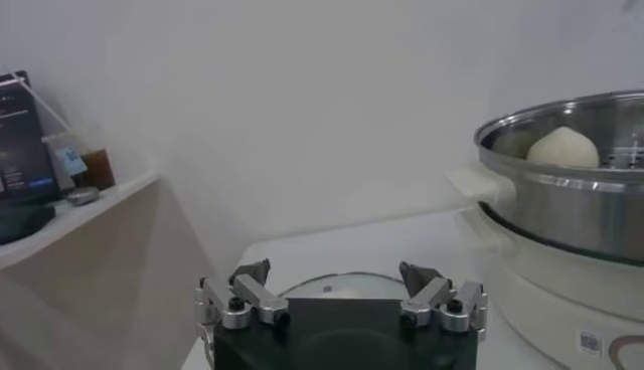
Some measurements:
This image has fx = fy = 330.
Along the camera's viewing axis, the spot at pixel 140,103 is 70.2 centimetres out.
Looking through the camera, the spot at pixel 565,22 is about 57.5 centimetres away.
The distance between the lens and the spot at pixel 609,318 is 26.8 centimetres.
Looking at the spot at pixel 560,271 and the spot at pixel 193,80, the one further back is the spot at pixel 193,80.
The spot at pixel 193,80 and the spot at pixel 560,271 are 67.8 centimetres apart.
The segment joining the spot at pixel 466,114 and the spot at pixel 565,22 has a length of 21.8 centimetres.
